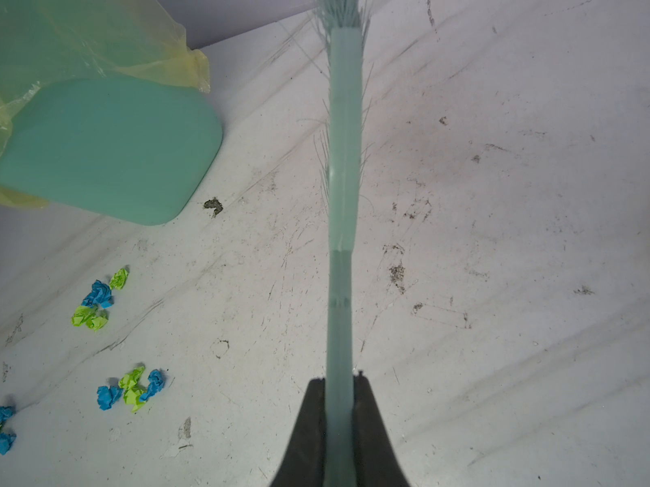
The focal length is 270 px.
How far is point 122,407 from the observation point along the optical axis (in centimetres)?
34.7

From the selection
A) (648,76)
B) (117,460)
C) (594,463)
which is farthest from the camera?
(117,460)

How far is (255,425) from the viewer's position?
290 millimetres

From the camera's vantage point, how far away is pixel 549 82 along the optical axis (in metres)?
0.270

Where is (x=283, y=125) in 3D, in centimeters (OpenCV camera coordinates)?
(-5.5, -14.9, 36.7)

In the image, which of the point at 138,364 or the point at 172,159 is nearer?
the point at 172,159

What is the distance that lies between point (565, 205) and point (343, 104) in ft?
0.888

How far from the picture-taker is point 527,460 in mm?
214

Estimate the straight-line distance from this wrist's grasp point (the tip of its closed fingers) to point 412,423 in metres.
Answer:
0.196

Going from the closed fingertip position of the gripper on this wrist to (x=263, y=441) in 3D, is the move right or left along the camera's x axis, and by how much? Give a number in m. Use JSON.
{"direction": "left", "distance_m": 0.065}

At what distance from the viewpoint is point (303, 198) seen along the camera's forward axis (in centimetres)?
33.3

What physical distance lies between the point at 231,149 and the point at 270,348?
25.4cm

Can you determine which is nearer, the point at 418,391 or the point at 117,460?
the point at 418,391

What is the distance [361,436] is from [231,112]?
42.8cm

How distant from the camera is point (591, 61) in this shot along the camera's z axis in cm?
26.2

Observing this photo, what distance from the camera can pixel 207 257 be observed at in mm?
358

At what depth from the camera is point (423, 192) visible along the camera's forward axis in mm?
288

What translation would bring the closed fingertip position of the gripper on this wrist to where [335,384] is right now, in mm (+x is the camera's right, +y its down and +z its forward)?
(0, -9, -15)

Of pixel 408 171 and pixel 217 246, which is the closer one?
pixel 408 171

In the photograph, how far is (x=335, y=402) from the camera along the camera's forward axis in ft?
0.257

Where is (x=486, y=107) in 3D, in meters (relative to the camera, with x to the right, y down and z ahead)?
(0.175, -0.138, 0.286)

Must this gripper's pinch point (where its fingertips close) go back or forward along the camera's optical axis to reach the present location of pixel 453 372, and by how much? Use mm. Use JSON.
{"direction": "forward", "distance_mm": 148}

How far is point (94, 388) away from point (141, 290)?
125 millimetres

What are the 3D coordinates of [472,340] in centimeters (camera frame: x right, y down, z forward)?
(13.3, 8.2, 24.4)

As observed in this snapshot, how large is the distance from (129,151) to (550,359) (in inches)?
17.09

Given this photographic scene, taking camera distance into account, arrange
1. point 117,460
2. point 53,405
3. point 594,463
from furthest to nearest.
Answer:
point 53,405 → point 117,460 → point 594,463

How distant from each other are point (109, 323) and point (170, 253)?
0.121m
